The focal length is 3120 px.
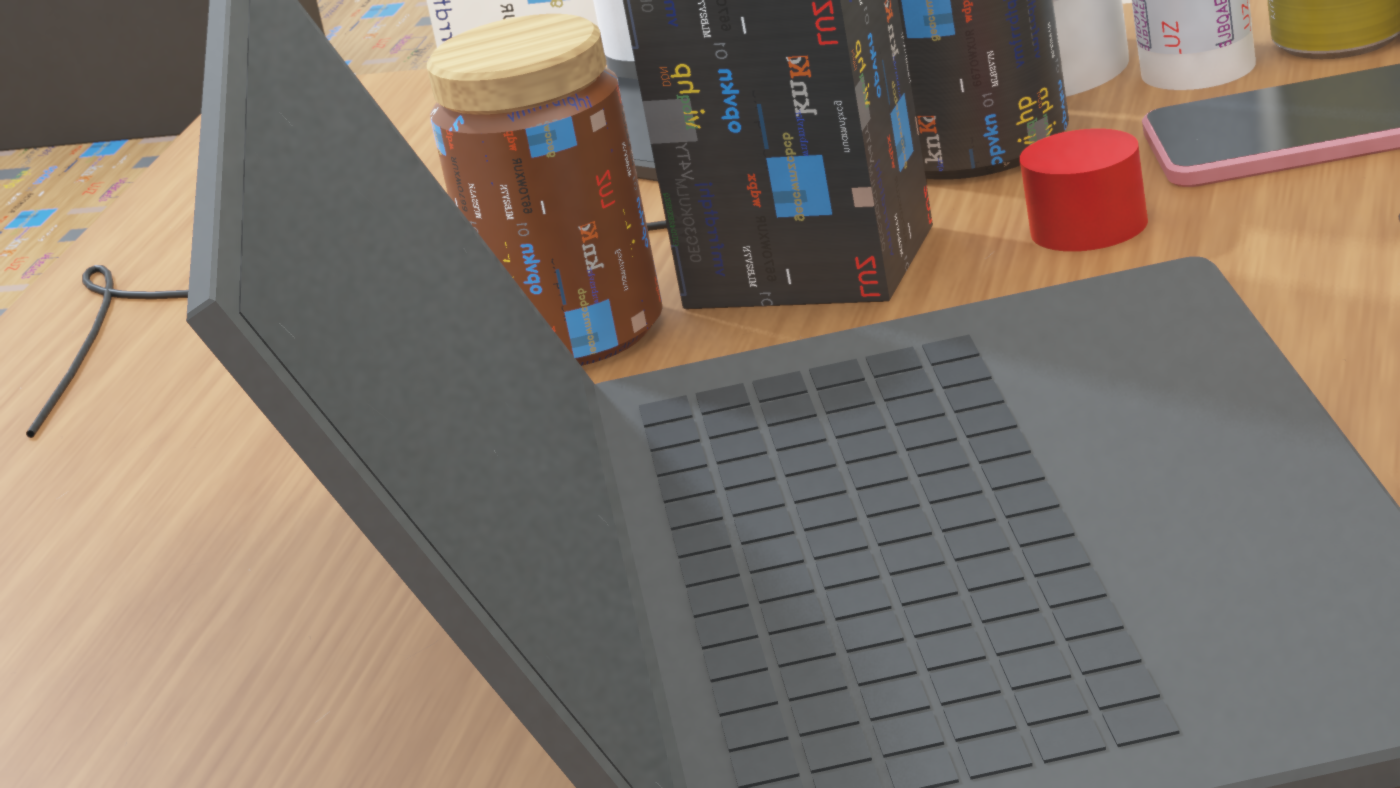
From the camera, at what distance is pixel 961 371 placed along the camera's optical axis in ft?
3.281

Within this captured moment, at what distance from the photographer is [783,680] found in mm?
843

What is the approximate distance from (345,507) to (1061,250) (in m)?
0.462

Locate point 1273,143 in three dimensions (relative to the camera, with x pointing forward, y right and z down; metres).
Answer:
(1.141, 0.210, -0.092)

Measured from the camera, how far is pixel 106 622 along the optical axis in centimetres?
97.5

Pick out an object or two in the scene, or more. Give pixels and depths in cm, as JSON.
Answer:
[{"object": "laptop", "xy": [806, 495], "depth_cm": 94.0}, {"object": "jar", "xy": [549, 174], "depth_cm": 105.5}]

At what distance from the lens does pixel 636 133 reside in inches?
50.10

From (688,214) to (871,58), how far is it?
8.5cm

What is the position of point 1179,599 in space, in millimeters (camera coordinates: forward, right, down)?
(847, 130, 56)

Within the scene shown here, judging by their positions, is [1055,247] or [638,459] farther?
[1055,247]

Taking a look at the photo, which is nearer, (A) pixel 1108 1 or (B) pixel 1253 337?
(B) pixel 1253 337

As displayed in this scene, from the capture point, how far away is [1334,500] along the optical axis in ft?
2.892

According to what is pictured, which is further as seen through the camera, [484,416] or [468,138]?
[468,138]

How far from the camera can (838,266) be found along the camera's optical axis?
109.2 cm

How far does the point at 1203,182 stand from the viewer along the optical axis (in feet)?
3.728

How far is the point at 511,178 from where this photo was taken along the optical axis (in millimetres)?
1055

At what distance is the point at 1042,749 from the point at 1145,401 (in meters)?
0.198

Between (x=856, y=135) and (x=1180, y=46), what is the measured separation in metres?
0.211
